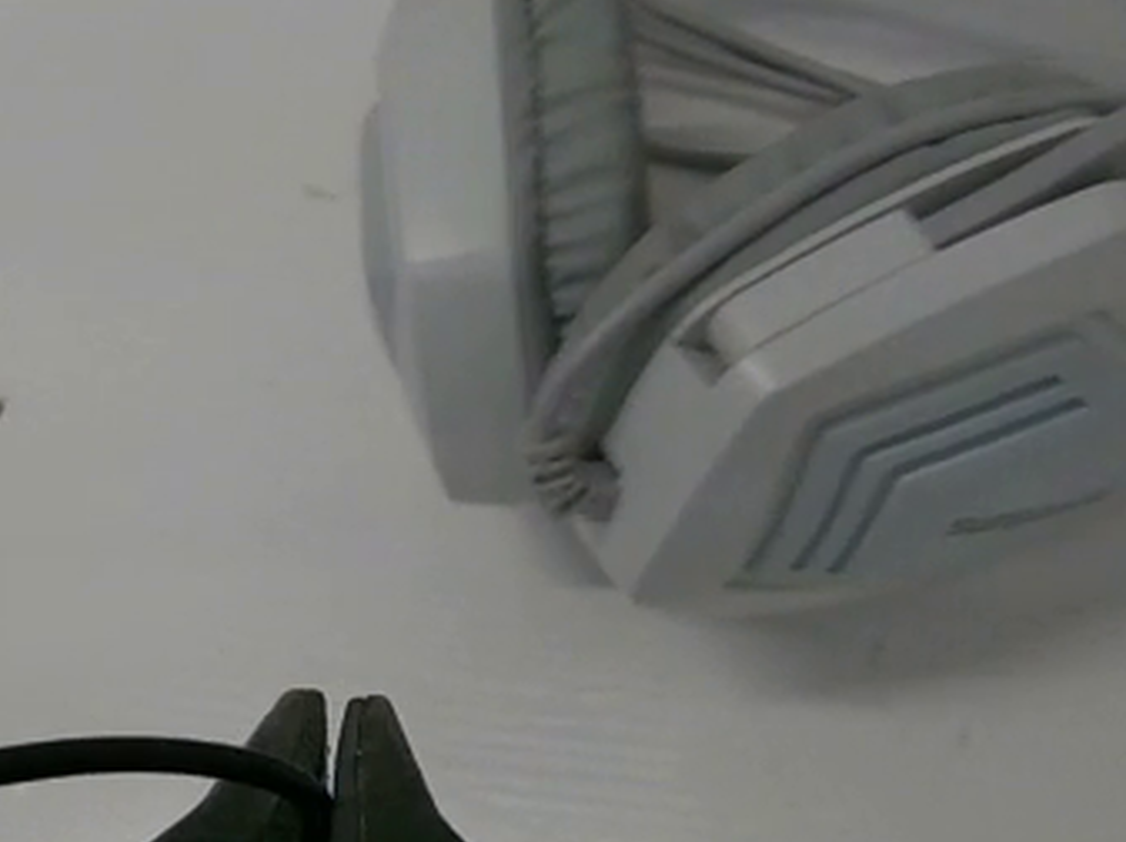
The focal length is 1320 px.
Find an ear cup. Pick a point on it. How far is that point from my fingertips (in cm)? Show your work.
Where the fingertips would meet: at (335, 727), depth ≈ 14.9 cm
Ear cup: at (576, 148), depth ≈ 21.7 cm
Forward = object depth - fingertip depth = 21.7 - 14.9 = 6.8 cm
Right of the fingertips ≈ 3.7 cm
Down from the fingertips ≈ -8.7 cm
Straight-line distance = √(forward² + right² + down²) = √(6.8² + 3.7² + (-8.7)²) = 11.6 cm
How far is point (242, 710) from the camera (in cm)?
29.9
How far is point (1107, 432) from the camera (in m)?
0.196
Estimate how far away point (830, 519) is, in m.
0.200
